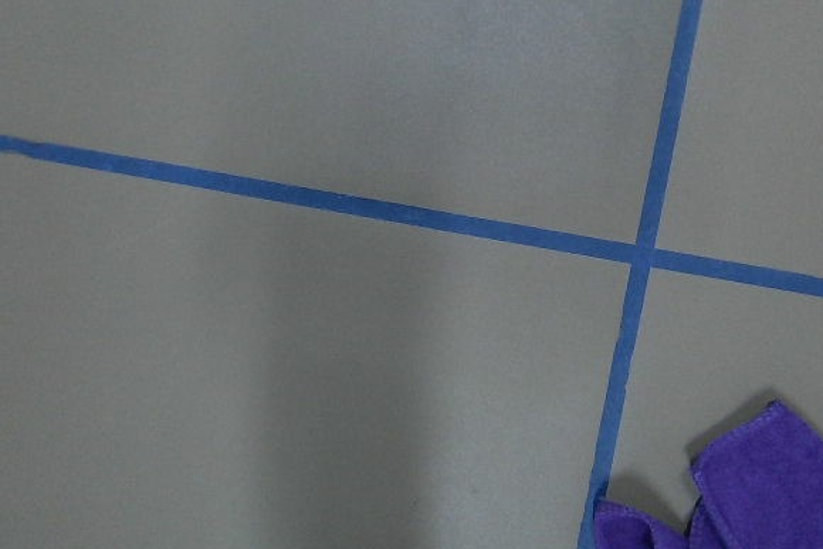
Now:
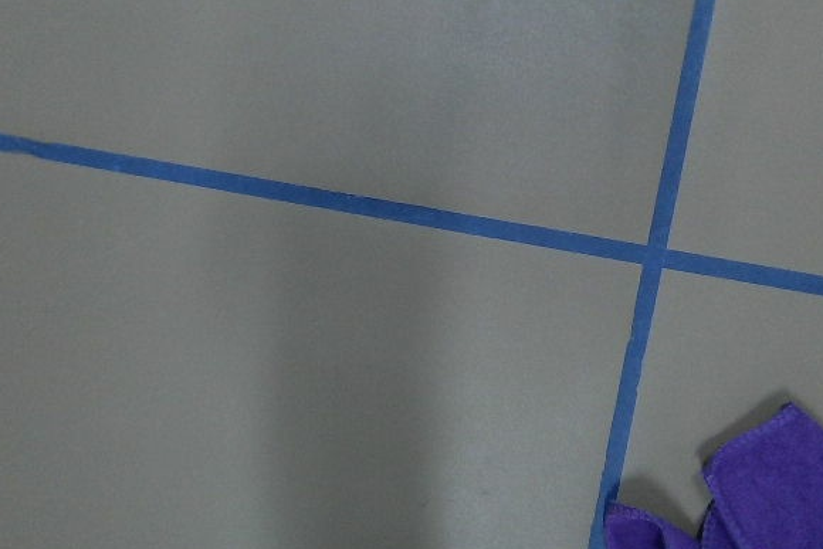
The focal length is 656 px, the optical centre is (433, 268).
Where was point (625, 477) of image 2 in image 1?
[613, 475]
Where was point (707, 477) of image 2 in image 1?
[695, 474]
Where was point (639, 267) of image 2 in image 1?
[627, 266]
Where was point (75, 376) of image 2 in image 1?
[67, 376]
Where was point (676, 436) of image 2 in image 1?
[664, 433]
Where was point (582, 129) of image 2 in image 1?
[571, 130]
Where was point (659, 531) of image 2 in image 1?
[647, 528]
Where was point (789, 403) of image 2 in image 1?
[775, 401]
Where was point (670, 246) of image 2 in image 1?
[658, 245]
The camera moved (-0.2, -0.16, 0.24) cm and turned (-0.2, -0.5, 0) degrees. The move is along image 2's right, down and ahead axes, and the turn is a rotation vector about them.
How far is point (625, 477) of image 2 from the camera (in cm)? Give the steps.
Same point in image 1: (613, 475)
Lens distortion: small
With the camera's turn undone = (613, 475) rotated by (0.2, 0.5, 0) degrees = (619, 473)
Shift in x = 619 - 625 = -6 px, too small to triangulate
Estimated depth ≈ 34.3 cm
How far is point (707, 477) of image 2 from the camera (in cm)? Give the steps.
Same point in image 1: (695, 474)
Lens distortion: small
With the camera's turn undone = (695, 474) rotated by (0.2, 0.5, 0) degrees = (701, 472)
Shift in x = 701 - 707 = -6 px, too small to triangulate
Estimated depth ≈ 32.9 cm
